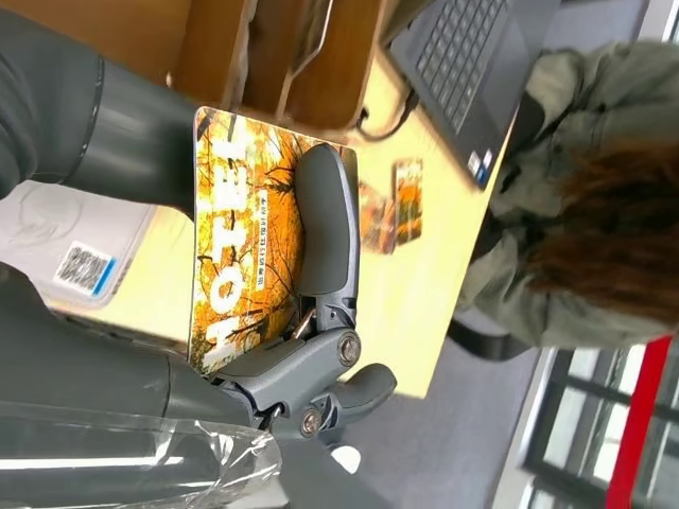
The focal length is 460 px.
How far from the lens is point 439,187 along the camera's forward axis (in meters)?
0.54

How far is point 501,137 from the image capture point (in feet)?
1.97

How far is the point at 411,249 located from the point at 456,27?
237mm

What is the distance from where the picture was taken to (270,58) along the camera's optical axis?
0.687 ft

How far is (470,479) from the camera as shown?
293.3cm

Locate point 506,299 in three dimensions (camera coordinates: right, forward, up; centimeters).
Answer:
(30.7, 86.2, -8.3)

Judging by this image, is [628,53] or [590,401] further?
[590,401]

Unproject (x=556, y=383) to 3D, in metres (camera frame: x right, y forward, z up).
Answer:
(1.645, 3.552, -0.982)

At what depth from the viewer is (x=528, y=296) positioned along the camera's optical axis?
33.04 inches

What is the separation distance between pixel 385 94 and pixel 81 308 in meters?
0.33

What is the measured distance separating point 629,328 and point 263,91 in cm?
80.5

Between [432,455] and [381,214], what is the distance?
234.9 centimetres

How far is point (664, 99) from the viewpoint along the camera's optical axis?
2.370 ft

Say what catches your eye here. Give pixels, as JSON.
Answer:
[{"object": "reader", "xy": [247, 233]}]

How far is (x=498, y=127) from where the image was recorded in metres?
0.59

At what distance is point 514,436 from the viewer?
11.047 feet

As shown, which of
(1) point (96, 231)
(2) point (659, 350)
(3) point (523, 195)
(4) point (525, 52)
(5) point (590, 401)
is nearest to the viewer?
(1) point (96, 231)

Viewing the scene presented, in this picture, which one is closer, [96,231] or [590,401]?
[96,231]
